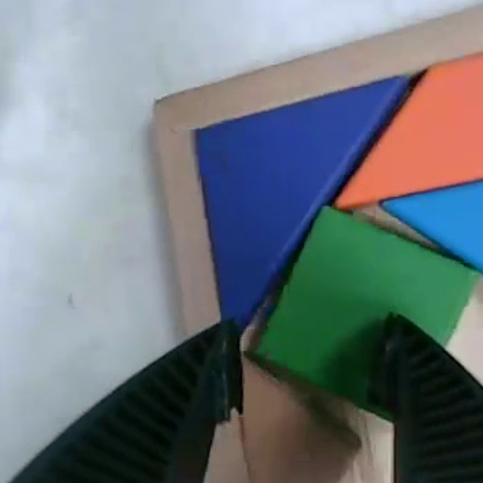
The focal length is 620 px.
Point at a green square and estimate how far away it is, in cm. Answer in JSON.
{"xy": [363, 297], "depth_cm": 14.4}
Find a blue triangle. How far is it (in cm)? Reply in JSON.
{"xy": [278, 165], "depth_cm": 15.2}
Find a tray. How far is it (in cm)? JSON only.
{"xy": [175, 207], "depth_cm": 15.8}
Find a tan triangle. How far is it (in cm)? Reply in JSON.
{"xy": [293, 463], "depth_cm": 15.0}
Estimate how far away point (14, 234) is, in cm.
17.6
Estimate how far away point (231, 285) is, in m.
0.154
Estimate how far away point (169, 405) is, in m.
0.108
